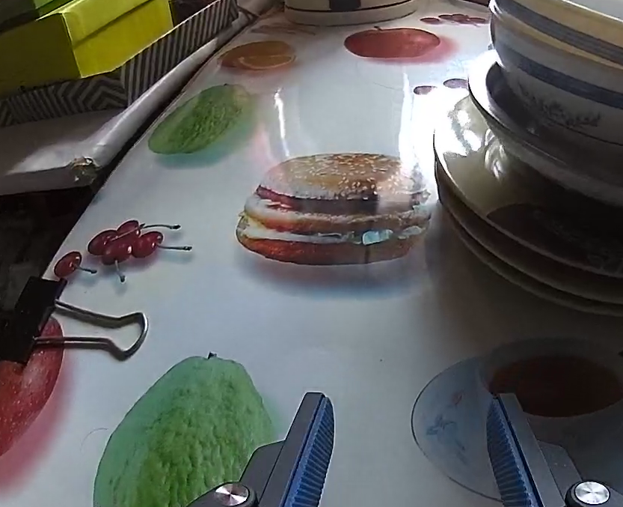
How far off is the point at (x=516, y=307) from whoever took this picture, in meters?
0.167 meters.

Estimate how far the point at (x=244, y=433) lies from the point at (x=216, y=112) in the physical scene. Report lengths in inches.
9.1 inches.

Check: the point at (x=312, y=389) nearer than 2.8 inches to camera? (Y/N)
N.

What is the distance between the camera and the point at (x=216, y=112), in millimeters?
312 millimeters.

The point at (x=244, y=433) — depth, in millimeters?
151 millimeters.

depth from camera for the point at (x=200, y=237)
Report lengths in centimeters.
22.5 centimeters.

